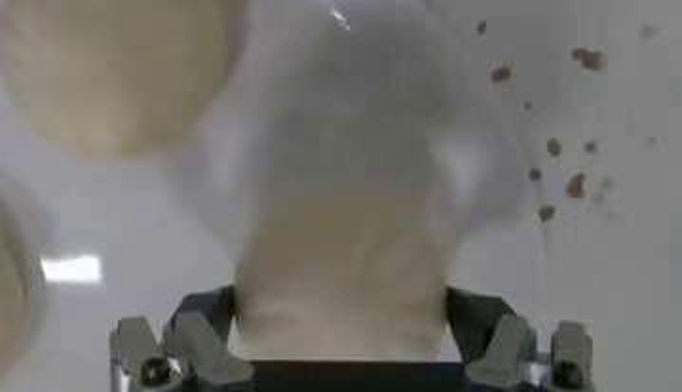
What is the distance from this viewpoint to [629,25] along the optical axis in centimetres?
30.9

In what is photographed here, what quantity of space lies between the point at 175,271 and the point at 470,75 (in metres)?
0.162

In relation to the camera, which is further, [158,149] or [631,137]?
[631,137]

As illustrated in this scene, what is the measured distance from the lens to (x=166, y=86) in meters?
0.250

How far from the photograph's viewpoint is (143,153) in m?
0.254

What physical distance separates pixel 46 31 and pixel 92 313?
0.125 meters

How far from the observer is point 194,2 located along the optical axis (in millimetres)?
248

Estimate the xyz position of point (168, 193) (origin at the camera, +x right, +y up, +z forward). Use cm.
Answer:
(-7.7, 0.2, 27.2)

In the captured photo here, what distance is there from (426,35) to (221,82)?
9.4 centimetres

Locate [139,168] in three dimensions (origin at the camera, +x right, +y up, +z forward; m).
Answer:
(-0.089, 0.012, 0.268)

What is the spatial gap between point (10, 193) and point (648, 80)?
0.306 metres

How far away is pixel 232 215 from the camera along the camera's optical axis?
28.2cm

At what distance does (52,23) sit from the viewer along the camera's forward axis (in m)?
0.236

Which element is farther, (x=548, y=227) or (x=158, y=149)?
(x=548, y=227)

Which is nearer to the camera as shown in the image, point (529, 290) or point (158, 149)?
point (158, 149)

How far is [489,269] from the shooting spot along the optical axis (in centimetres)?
30.3

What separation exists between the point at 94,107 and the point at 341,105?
4.18 inches

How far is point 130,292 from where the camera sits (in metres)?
0.280

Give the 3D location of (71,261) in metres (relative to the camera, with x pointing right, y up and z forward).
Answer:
(-0.118, -0.028, 0.268)

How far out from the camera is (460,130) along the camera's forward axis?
29.0 centimetres

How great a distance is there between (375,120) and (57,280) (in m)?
0.157
